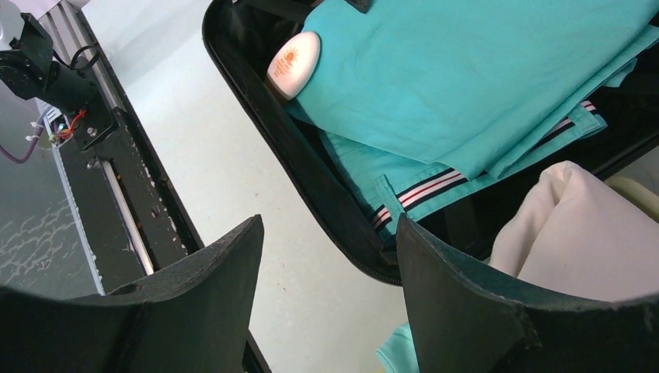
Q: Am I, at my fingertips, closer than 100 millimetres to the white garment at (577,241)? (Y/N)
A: N
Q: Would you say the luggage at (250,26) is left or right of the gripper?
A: Left
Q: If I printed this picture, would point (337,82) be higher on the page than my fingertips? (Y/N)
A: Y
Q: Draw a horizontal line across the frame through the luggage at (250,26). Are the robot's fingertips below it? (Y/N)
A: Y
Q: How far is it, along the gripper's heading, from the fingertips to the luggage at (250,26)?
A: 35.5 centimetres
